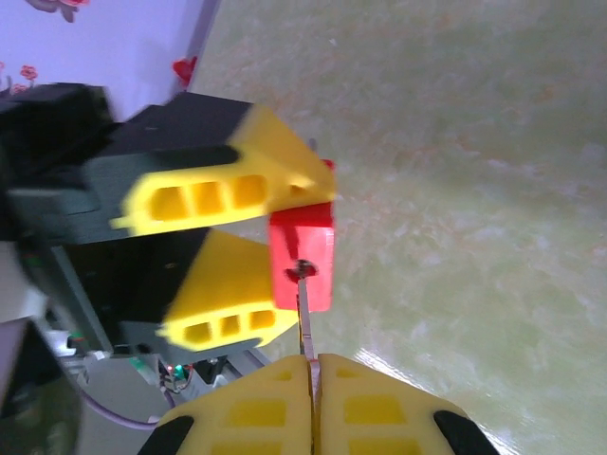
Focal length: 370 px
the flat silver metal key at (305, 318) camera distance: 10.2 centimeters
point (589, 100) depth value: 24.9 centimeters
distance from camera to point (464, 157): 30.0 centimeters
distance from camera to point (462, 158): 30.1 centimeters
